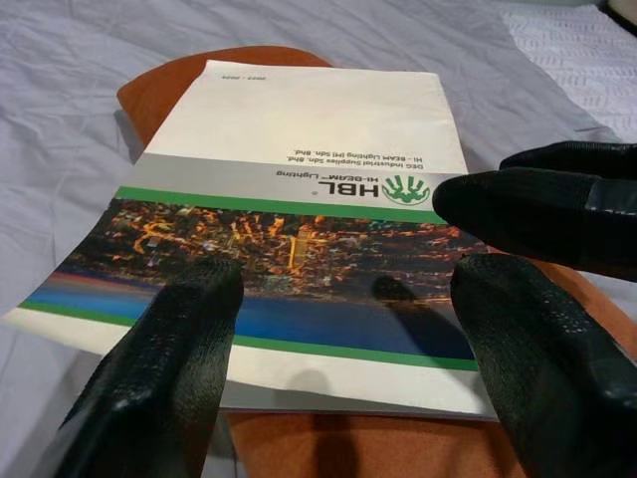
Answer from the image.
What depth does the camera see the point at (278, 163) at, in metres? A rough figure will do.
0.24
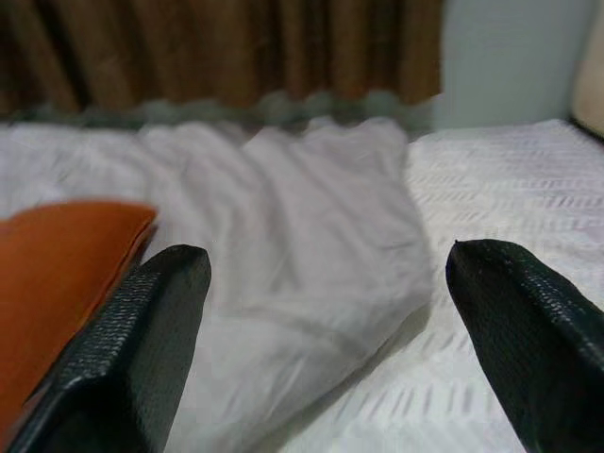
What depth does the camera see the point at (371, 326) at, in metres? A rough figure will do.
0.39
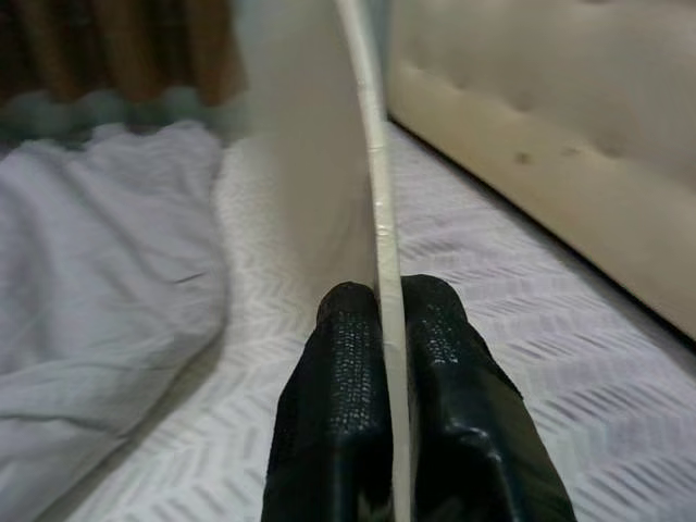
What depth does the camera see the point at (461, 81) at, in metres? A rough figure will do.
0.84
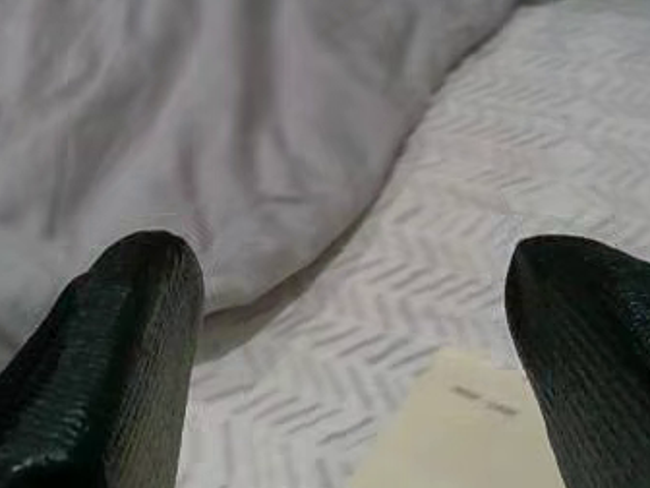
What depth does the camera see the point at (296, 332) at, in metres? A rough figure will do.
0.49
